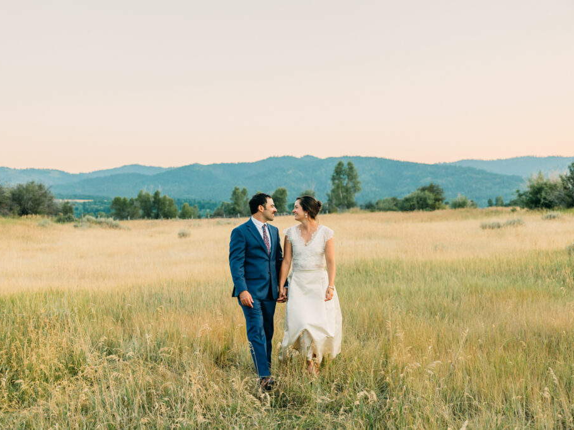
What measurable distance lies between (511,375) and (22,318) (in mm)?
7383

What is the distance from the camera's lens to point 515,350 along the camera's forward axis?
5391 millimetres

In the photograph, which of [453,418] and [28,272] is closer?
[453,418]

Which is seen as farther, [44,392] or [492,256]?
[492,256]

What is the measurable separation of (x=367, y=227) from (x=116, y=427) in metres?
27.7

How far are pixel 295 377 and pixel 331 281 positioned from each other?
4.11 ft

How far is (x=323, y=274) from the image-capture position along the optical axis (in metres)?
5.19

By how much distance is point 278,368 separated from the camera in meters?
5.28

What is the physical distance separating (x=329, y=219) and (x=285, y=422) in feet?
137

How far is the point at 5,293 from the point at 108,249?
11.7 meters

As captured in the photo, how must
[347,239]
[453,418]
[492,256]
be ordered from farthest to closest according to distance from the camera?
[347,239] > [492,256] > [453,418]

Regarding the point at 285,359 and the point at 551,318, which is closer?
the point at 285,359

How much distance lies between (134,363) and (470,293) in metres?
7.07

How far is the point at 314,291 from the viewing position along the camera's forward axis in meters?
5.11

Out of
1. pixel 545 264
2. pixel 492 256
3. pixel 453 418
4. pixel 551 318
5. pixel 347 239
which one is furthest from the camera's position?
pixel 347 239

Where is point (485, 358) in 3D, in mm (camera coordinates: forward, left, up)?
(5124, -2509, -1821)

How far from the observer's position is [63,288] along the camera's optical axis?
9.12 metres

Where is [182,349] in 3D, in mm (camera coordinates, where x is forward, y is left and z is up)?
(5842, 1551, -1998)

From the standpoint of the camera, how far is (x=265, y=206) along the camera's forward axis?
16.2 ft

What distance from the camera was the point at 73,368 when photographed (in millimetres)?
5378

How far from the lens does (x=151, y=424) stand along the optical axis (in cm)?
396

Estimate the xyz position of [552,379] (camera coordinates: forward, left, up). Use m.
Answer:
(4.70, -3.07, -1.91)

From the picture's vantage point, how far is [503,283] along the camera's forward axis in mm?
9349
